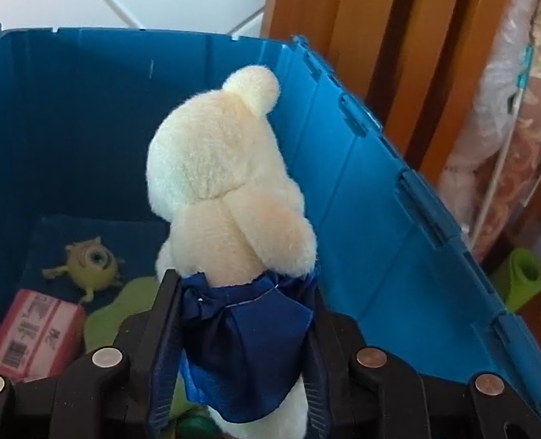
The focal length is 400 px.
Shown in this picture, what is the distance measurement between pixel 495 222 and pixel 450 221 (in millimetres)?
959

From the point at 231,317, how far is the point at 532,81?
3.247ft

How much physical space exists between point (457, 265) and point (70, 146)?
48.9cm

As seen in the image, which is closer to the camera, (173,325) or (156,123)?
(173,325)

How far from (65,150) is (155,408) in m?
0.511

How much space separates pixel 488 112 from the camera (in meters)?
0.779

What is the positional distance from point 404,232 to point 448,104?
2.173 ft

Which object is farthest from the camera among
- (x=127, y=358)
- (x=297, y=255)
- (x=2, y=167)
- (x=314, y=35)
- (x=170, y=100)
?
(x=314, y=35)

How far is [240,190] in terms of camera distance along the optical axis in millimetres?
114

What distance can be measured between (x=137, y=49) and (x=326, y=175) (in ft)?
0.920

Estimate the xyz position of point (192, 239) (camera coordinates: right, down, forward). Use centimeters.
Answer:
(-2.2, 0.6, 11.1)

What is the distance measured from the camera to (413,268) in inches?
8.91

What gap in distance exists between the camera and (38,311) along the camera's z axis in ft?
1.219

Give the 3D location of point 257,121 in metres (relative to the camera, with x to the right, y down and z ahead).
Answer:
(-0.004, -0.029, 0.118)

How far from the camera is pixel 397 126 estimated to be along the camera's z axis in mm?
779

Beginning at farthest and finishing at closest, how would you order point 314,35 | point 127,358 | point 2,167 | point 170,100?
point 314,35
point 170,100
point 2,167
point 127,358

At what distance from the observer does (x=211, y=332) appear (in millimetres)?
98

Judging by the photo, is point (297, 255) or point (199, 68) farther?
point (199, 68)

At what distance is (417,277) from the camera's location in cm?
22.3

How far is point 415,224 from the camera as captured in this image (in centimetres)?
22.8

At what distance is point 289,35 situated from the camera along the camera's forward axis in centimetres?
63.1

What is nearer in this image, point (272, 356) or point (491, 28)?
point (272, 356)

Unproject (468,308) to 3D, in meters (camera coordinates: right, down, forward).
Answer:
(0.100, 0.047, 0.181)
